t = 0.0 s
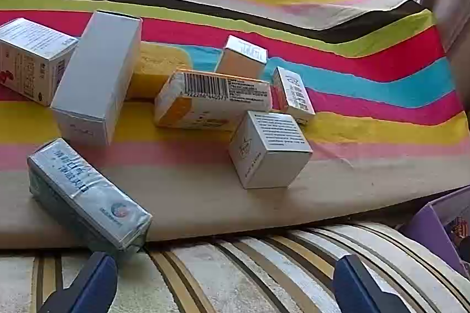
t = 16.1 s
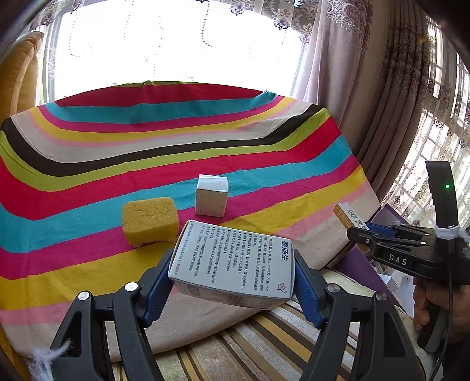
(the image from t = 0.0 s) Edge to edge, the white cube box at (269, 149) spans 6.0cm.
